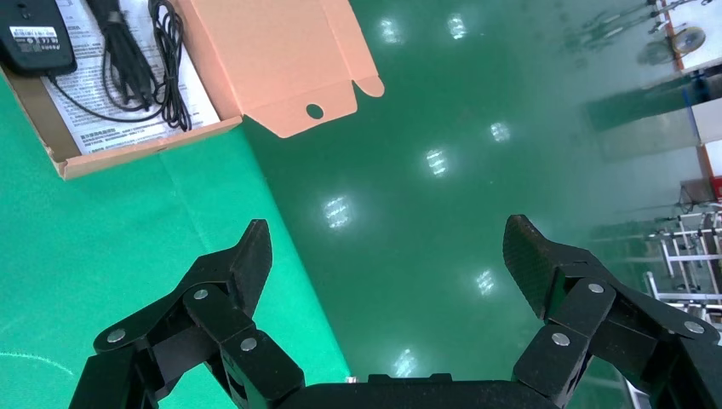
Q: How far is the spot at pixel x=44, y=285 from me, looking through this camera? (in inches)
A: 12.7 inches
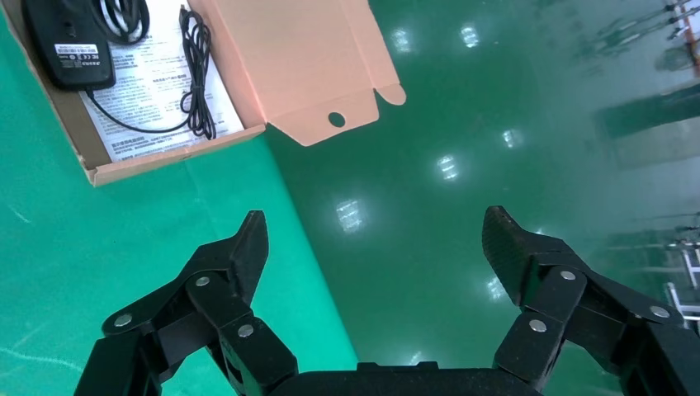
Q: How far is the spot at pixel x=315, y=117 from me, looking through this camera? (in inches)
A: 16.9 inches
